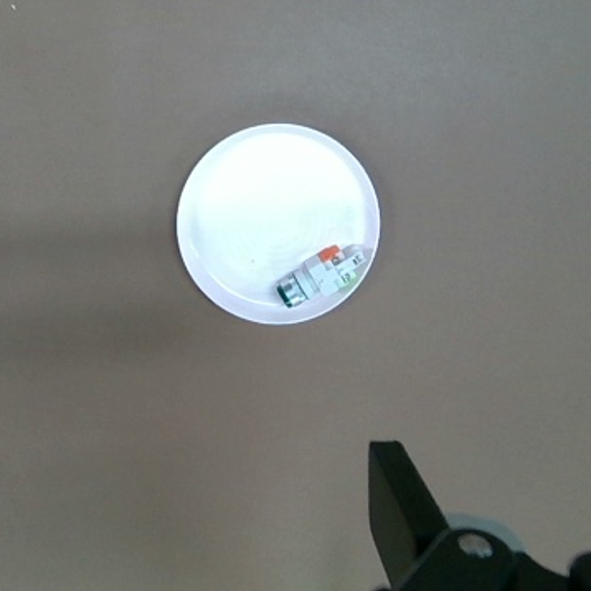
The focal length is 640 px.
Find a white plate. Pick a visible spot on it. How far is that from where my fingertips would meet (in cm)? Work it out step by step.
Where the fingertips would meet: at (181, 454), depth ≈ 16.4 cm
White plate: at (279, 193), depth ≈ 59.0 cm
Forward = object depth − fingertip depth = 59.0 − 16.4 = 42.6 cm
Right of the fingertips ≈ 6.3 cm
Down from the fingertips ≈ -8.6 cm
Total distance = √(forward² + right² + down²) = √(42.6² + 6.3² + (-8.6)²) = 43.9 cm
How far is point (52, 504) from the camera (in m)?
0.646
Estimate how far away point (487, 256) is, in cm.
59.5
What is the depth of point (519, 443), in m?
0.619
